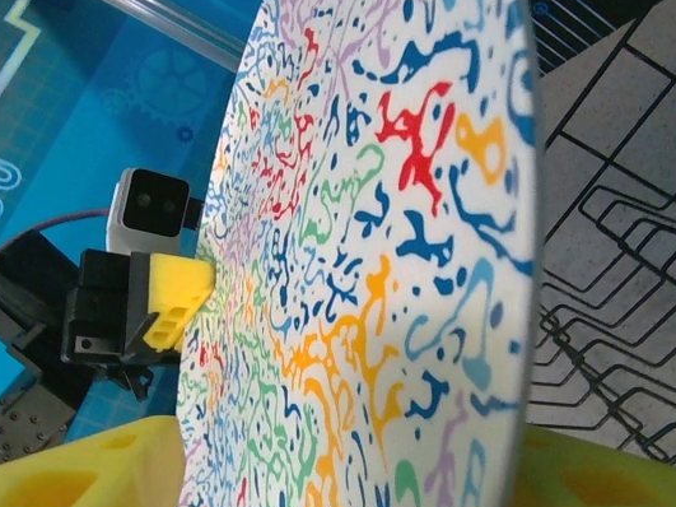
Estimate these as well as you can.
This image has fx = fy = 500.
At what distance from the camera does the spot at pixel (479, 303) appear (inches)? Just the number.
Answer: 2.4
Q: distance between the spot at pixel (525, 314) and the spot at pixel (550, 301) (inches)? Just the number.
Answer: 19.9
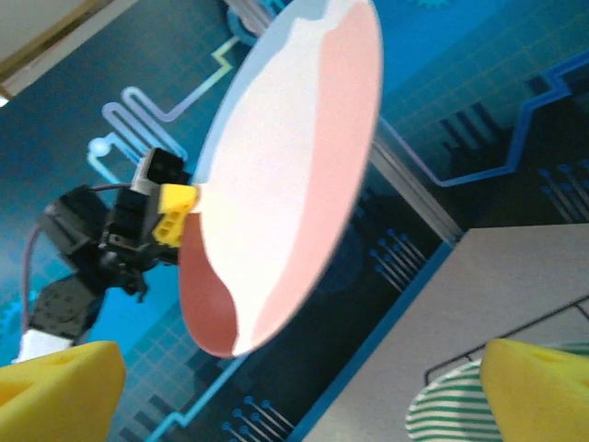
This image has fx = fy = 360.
At what distance from the camera does the spot at pixel (497, 233) appear (inches)? Just the number.
Answer: 32.1
Q: distance between the spot at pixel (497, 233) and the spot at pixel (121, 70) (inches)? Just the number.
Answer: 35.9
